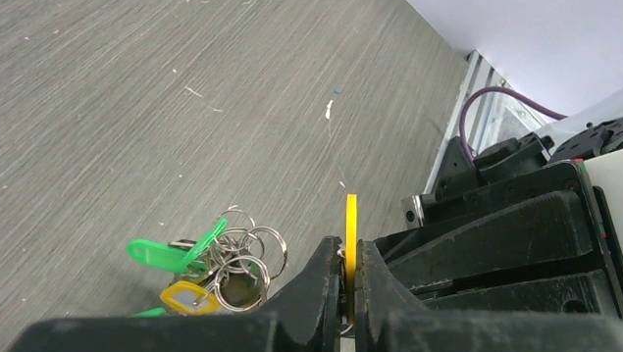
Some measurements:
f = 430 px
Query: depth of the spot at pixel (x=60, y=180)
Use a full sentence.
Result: From the look of it, the spot at pixel (x=60, y=180) is 32.3 cm from the camera.
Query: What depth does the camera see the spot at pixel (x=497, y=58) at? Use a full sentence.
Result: The range from the camera to the spot at pixel (x=497, y=58) is 67.1 cm.
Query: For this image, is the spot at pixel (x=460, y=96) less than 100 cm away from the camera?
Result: yes
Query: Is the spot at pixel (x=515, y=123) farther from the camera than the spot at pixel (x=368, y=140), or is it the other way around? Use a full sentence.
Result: Of the spot at pixel (x=515, y=123) and the spot at pixel (x=368, y=140), the camera is farther from the spot at pixel (x=515, y=123).
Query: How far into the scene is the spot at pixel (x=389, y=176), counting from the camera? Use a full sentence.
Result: The range from the camera to the spot at pixel (x=389, y=176) is 48.8 cm.
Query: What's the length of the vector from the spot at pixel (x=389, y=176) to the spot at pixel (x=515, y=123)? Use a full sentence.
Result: The straight-line distance between the spot at pixel (x=389, y=176) and the spot at pixel (x=515, y=123) is 31.5 cm.
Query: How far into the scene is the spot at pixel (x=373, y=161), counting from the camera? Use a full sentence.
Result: From where the picture was taken, the spot at pixel (x=373, y=161) is about 48.3 cm away.
